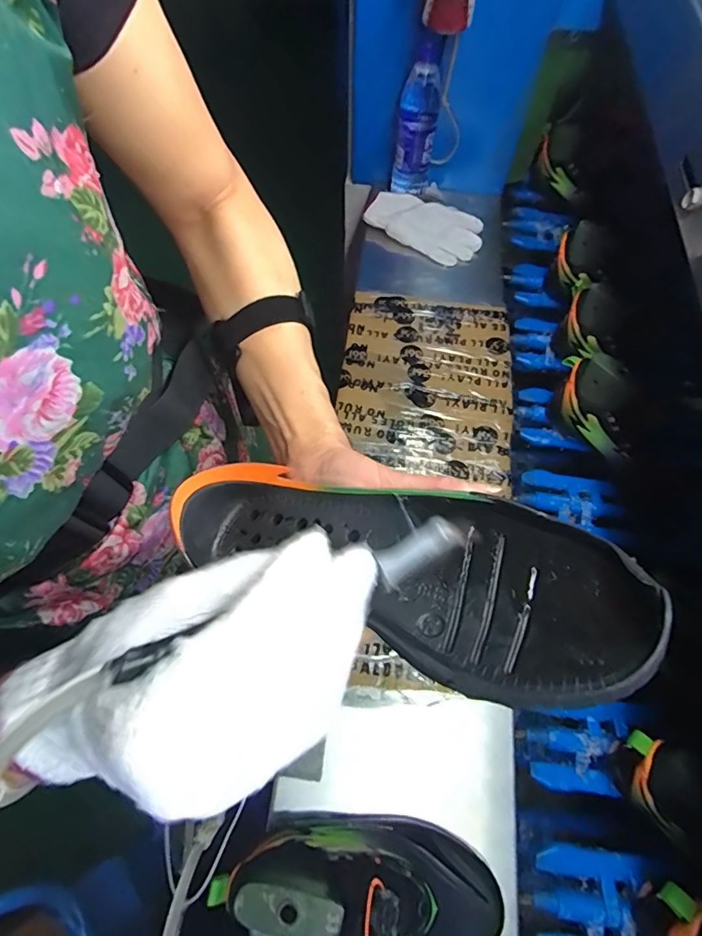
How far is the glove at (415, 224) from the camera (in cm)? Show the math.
Edges: (368, 206), (479, 249)
Real size ≈ 20.3 cm
Apparent size = √((479 − 368)² + (249 − 206)²) = 119 px
Focal length ≈ 490 px
Distance = focal length × real size ÷ apparent size = 490 × 20.3 ÷ 119 = 83.6 cm
